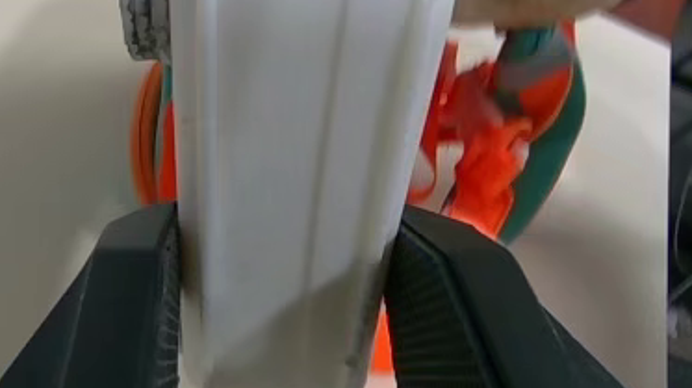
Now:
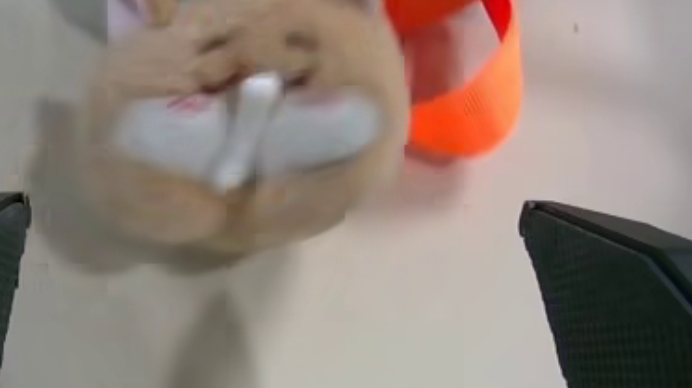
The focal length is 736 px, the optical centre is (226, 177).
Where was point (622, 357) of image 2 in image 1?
on the gripper
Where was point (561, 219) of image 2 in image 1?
on the gripper
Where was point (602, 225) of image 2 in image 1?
on the gripper
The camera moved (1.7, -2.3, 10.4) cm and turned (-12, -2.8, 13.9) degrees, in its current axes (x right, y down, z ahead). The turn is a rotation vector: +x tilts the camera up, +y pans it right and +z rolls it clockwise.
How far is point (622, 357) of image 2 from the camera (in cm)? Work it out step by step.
In image 1: it moves with the camera, so can't triangulate
Depth by eye ≈ 8.0 cm
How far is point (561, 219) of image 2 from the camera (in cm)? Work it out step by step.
In image 1: it moves with the camera, so can't triangulate
Depth by eye ≈ 9.7 cm
